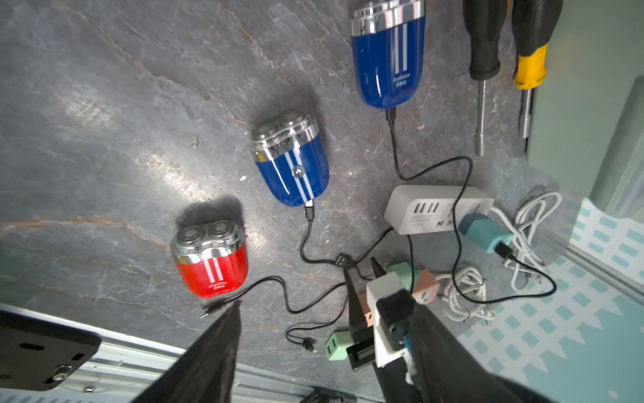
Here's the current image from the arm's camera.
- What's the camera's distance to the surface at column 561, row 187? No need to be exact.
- The surface at column 561, row 187 is at a depth of 448 millimeters.
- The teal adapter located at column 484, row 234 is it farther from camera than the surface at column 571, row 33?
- Yep.
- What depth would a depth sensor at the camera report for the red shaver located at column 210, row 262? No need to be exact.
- From the lens, the red shaver located at column 210, row 262 is about 187 millimeters away.
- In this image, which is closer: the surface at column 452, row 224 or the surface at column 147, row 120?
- Between the surface at column 452, row 224 and the surface at column 147, row 120, the one more in the foreground is the surface at column 147, row 120.
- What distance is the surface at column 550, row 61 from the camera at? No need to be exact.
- The camera is separated from the surface at column 550, row 61 by 232 millimeters.
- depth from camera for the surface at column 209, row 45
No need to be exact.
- In this image, the depth of the surface at column 209, row 45 is roughly 148 millimeters.
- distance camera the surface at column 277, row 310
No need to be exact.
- Along the camera's viewing axis, the surface at column 277, row 310 is 302 millimeters out.
